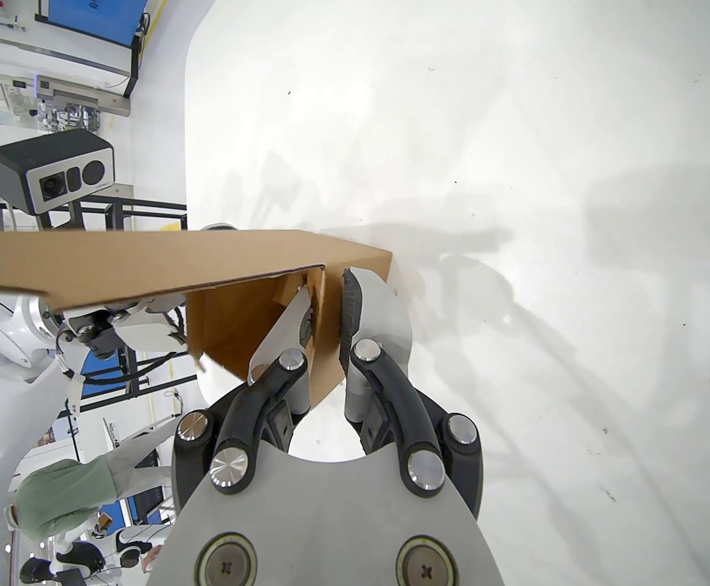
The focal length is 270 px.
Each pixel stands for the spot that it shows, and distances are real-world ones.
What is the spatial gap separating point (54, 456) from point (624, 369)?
5.47 m

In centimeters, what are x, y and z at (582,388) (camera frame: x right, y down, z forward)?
(10.7, 4.5, 10.9)

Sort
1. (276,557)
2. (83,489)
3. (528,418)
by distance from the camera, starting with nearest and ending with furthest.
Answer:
(276,557)
(528,418)
(83,489)

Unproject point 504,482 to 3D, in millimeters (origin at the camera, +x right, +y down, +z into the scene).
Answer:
(88, 106, 135)

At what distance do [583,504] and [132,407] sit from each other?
14.706 feet

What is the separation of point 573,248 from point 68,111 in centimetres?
529.1

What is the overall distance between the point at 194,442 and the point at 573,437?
15.4 cm

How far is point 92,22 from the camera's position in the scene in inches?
101.00

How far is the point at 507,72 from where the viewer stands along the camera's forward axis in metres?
0.12

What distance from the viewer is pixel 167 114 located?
2407 millimetres

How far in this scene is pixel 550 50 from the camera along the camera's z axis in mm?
104

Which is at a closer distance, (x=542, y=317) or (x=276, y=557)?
(x=276, y=557)

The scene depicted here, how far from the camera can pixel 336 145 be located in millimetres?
198

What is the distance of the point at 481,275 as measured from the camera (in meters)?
0.14

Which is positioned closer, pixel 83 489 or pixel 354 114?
pixel 354 114

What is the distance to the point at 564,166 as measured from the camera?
0.352ft

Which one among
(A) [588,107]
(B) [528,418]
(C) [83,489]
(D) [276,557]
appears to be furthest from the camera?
(C) [83,489]

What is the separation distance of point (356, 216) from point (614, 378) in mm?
164

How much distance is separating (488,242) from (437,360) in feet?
0.24

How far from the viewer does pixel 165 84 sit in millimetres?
2417

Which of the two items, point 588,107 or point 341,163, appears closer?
point 588,107

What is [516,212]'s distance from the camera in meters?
0.12

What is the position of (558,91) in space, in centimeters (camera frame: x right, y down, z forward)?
(9.5, -8.4, 10.5)
